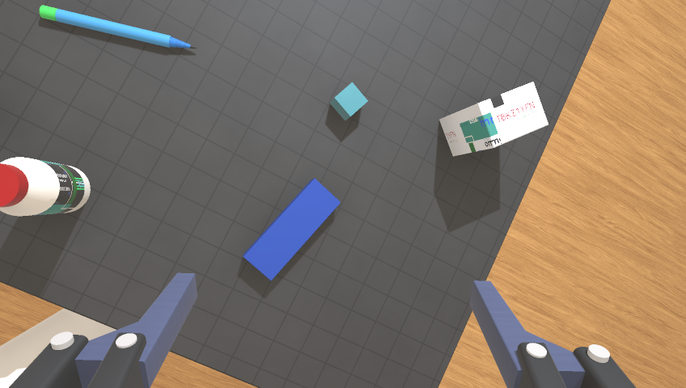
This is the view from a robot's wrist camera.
Input: Which is at less depth: the bottle seen at (40, 187) or the surface at (654, 5)?
Output: the bottle seen at (40, 187)
Input: Which is at less depth: the surface at (675, 159) or the surface at (129, 314)?
Output: the surface at (129, 314)
Input: Which is at less depth: the surface at (530, 212) or the marker seen at (111, 27)?
Output: the marker seen at (111, 27)
